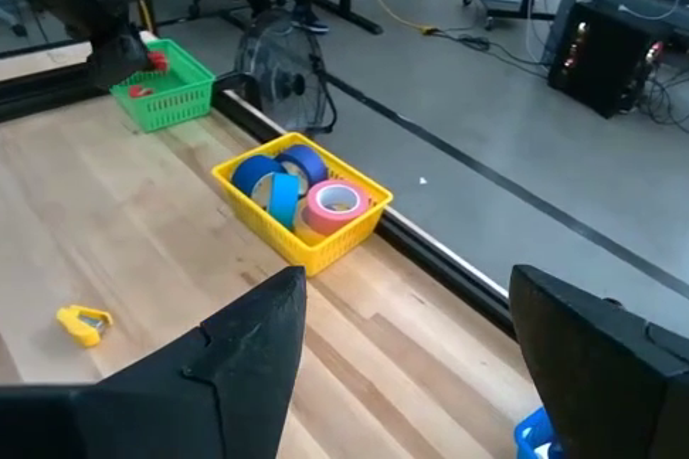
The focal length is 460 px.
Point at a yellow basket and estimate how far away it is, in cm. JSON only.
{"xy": [298, 251], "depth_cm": 41.2}
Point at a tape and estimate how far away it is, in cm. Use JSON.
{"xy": [298, 159], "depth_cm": 48.2}
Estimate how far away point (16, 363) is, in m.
0.350
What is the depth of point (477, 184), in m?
2.010
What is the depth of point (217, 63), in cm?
254.9
